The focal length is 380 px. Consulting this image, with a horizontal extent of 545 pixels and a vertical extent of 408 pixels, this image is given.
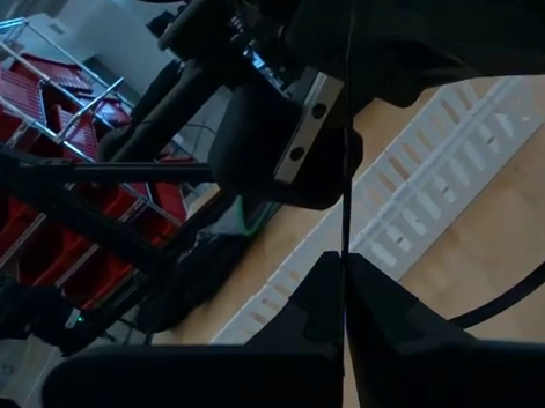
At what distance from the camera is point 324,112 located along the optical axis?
0.15 meters

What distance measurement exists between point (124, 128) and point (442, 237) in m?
0.72

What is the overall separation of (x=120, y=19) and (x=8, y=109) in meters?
1.80

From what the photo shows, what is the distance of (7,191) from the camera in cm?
48.9

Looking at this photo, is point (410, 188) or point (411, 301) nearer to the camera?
point (411, 301)

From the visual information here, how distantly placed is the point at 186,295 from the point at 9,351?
1797mm

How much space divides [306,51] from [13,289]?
596mm

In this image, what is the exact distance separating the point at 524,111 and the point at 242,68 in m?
0.64

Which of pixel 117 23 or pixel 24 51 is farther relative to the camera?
pixel 117 23

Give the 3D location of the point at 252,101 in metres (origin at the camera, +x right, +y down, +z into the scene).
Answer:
(-0.007, -0.040, 0.147)

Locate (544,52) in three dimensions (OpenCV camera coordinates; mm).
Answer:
(59, -33, 76)

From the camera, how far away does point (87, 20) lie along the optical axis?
2.89 metres

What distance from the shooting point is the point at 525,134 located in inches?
9.00

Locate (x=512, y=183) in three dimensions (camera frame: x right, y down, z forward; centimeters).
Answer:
(15.0, -1.3, 22.1)

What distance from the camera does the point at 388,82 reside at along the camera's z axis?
0.13m

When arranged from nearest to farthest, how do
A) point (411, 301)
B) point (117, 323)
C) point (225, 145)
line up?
point (411, 301) → point (225, 145) → point (117, 323)

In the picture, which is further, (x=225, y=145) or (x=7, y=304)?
(x=7, y=304)

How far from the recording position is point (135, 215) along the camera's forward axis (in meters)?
1.56

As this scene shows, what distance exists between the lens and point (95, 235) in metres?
0.51

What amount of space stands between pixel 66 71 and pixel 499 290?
2.35 m

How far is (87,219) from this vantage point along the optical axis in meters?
0.50

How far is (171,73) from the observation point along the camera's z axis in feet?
2.78

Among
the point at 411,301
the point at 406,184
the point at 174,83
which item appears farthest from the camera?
the point at 174,83
